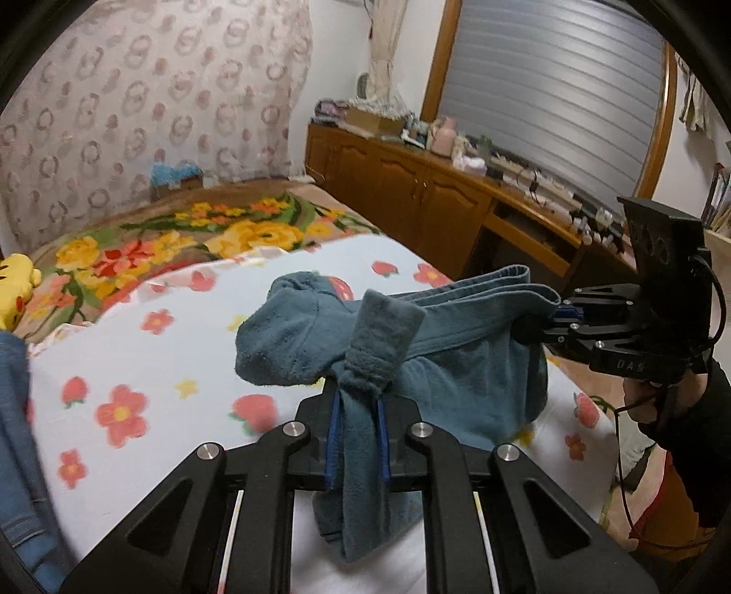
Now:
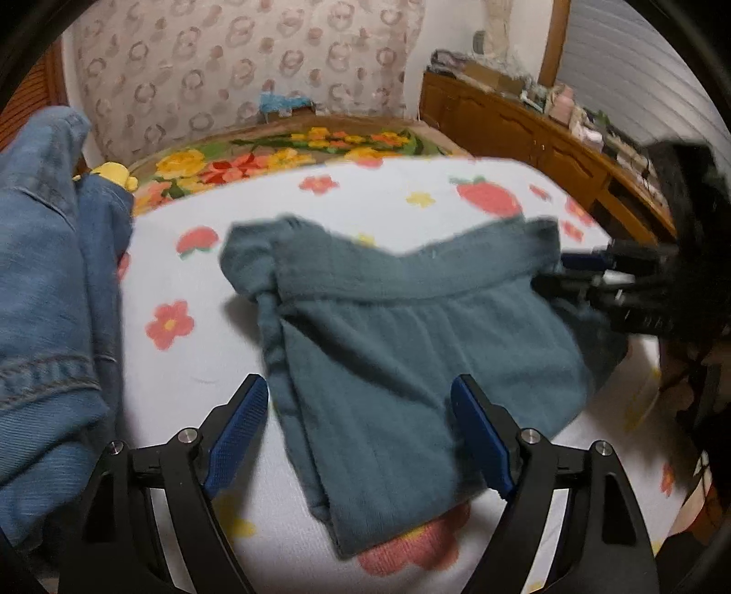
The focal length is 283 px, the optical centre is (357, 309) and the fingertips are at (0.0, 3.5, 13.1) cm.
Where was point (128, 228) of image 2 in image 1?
[26, 375]
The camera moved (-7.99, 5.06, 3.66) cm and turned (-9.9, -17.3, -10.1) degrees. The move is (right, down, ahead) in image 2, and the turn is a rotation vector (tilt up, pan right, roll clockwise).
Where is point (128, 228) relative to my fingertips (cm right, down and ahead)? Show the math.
In image 1: (26, 375)
Lens distortion: too large to triangulate
Depth by eye: about 17.6 cm
Right of the camera: about -19.7 cm
Down from the camera: about -7.0 cm
From the fingertips = (right, down, depth) - fingertips = (-19.7, -7.0, 17.6) - (0.0, 3.5, 13.1) = (-19.7, -10.5, 4.5) cm
Between the fingers? no
